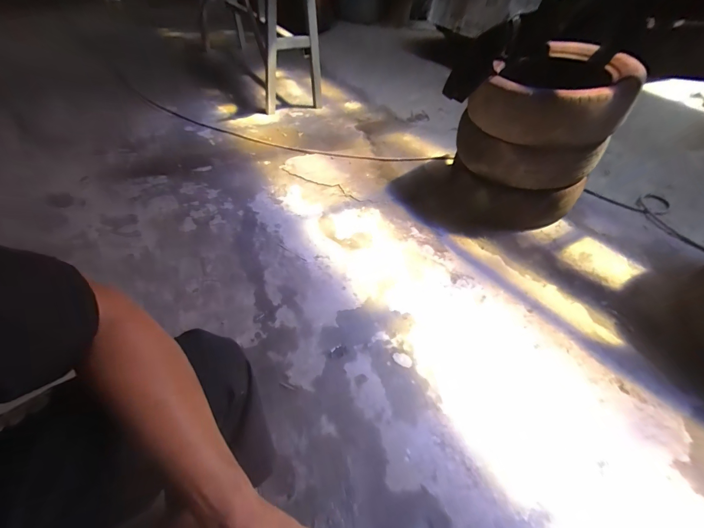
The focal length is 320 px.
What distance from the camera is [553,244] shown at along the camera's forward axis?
1300 millimetres

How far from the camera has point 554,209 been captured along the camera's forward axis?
1.280 meters

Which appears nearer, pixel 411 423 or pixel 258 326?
pixel 411 423

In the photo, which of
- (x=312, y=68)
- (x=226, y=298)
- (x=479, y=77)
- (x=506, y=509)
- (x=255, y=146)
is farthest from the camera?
(x=312, y=68)

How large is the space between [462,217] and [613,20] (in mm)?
809

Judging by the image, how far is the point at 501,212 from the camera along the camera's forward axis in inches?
51.83

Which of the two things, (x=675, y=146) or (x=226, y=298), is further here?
(x=675, y=146)

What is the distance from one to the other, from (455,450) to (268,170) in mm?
1450

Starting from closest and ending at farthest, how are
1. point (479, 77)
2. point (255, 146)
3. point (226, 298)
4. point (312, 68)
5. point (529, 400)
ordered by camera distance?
point (529, 400), point (226, 298), point (479, 77), point (255, 146), point (312, 68)

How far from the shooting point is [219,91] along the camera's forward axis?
7.620 feet

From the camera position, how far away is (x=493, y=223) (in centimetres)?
133.8

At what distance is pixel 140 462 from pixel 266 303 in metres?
0.627

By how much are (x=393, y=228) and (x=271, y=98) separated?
4.232ft

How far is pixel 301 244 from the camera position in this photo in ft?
4.100

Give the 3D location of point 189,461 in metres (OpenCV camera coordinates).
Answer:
(-0.152, 0.185, 0.300)

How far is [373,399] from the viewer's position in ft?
2.759

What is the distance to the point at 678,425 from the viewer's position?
0.841 meters

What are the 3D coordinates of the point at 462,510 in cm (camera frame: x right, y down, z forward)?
(23.7, 52.9, 69.0)

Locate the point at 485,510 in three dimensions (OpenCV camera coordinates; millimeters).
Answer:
(286, 529, 689)

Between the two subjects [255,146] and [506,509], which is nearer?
[506,509]

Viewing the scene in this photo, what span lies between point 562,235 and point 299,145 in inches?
56.48

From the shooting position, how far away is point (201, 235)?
122.6cm

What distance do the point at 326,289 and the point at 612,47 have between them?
4.563ft
